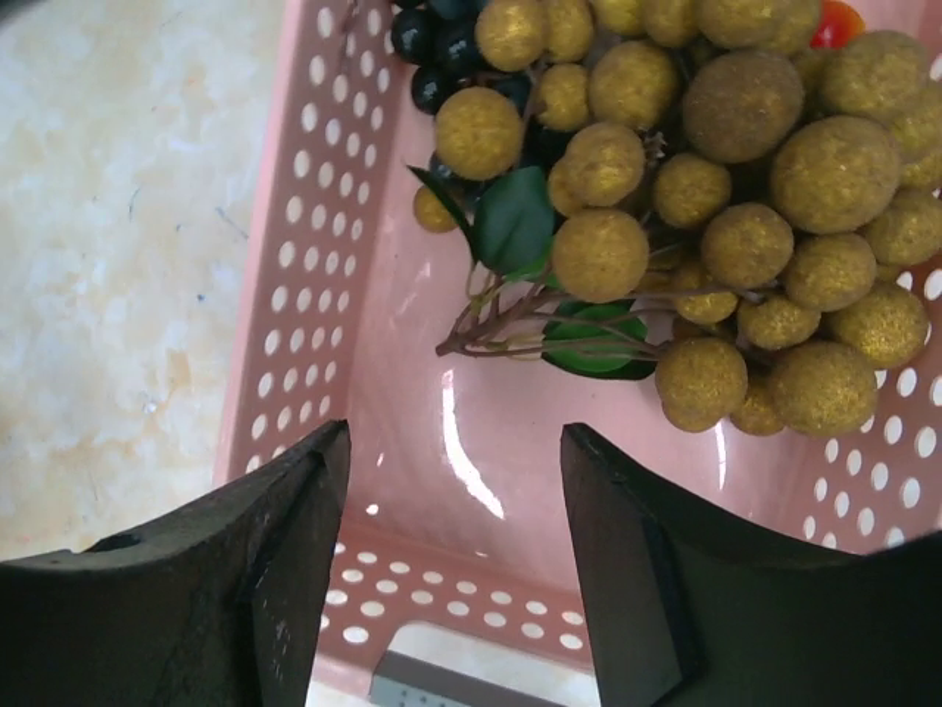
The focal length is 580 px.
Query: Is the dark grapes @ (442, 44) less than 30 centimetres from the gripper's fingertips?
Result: yep
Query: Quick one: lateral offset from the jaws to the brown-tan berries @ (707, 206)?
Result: right 6.8 centimetres
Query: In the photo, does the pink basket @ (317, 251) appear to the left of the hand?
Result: yep
